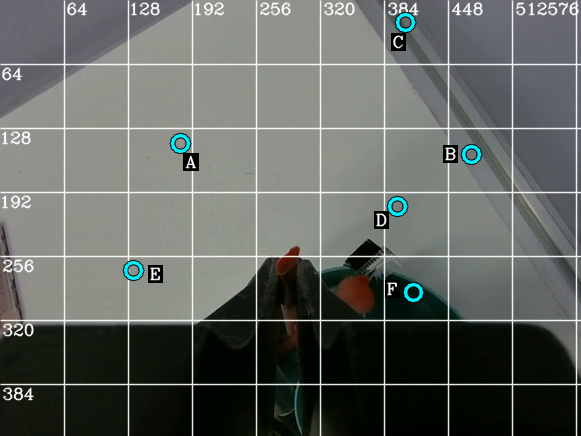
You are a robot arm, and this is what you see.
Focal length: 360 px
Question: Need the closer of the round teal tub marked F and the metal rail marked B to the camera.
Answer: the round teal tub

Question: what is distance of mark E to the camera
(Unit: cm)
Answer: around 36 cm

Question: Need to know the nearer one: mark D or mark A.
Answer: mark D

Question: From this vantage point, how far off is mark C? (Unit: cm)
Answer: around 37 cm

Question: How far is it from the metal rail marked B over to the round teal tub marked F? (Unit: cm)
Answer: around 17 cm

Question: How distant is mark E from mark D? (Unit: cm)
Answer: around 26 cm

